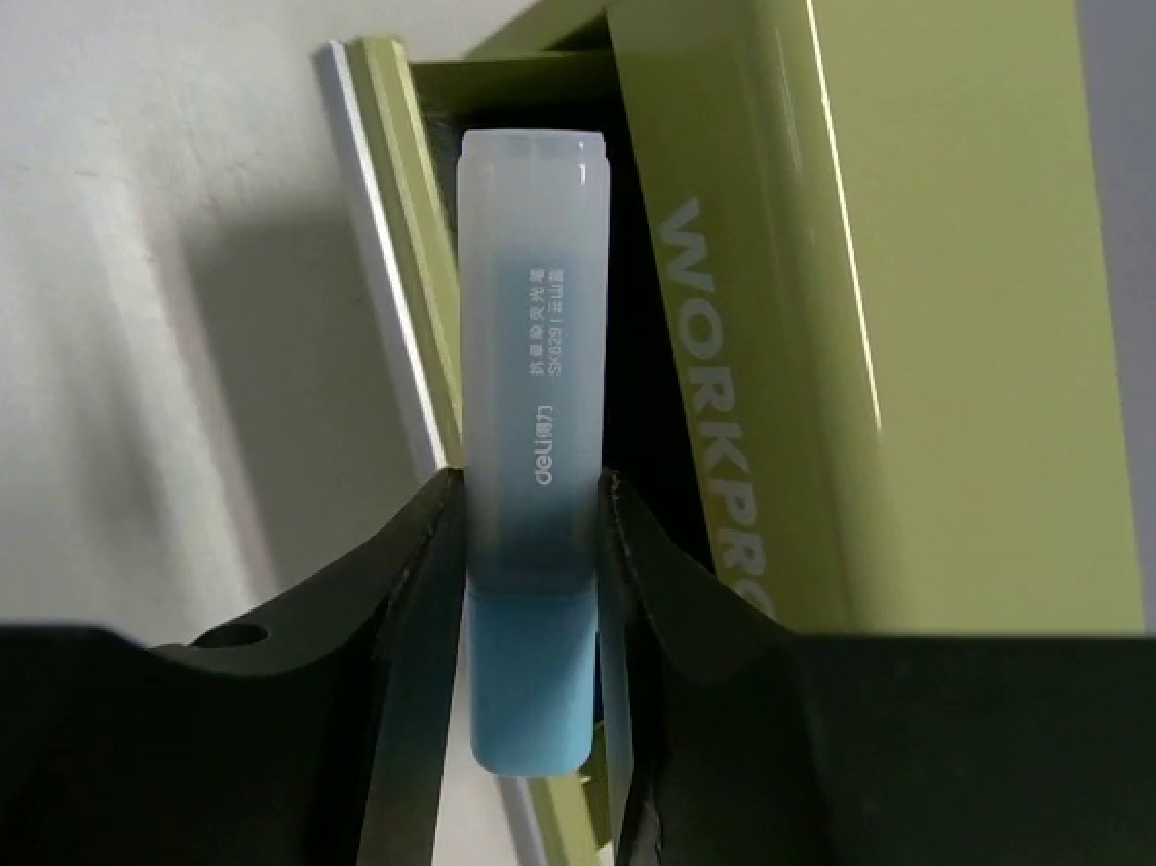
Q: Is the width of the teal pen located at <532, 187> above 0.94 centimetres?
A: yep
Q: From the image, estimate how long the teal pen located at <532, 187> really is. Give it in cm. A rough figure will do. Number only.
A: 11
Q: Find the distance between the teal pen located at <532, 187> and the camera. Give it in cm. A rough figure will do. Number only.
A: 12
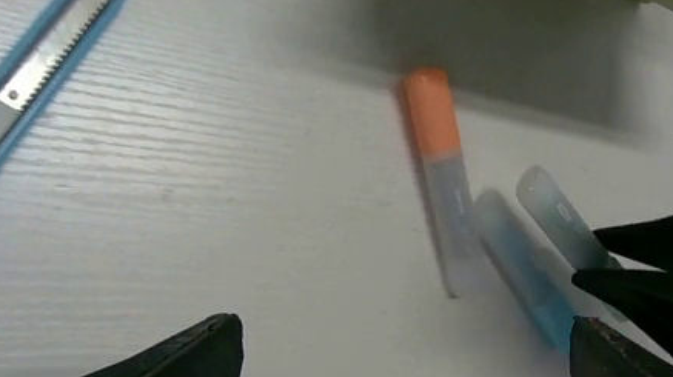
Q: From the image, estimate how long the orange-capped pen located at <427, 85> really is. Give it in cm. A rough figure will do. Number only.
A: 12
Q: Find the distance between the orange-capped pen located at <427, 85> and the camera. Give it in cm. A rough figure will do. Number only.
A: 30
